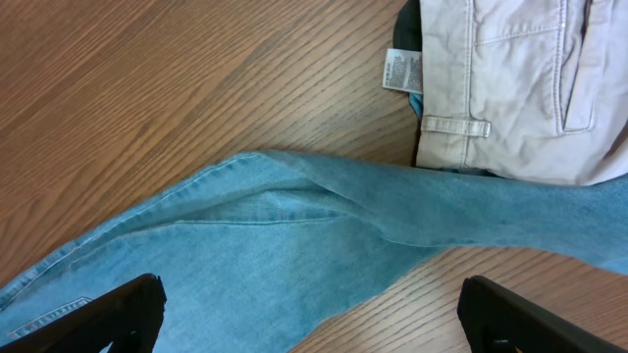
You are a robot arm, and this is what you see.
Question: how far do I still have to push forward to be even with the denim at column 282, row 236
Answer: 8.8 in

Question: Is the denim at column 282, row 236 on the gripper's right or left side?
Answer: Left

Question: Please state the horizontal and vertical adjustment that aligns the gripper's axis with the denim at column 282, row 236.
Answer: Left by 1.3 in and down by 5.5 in

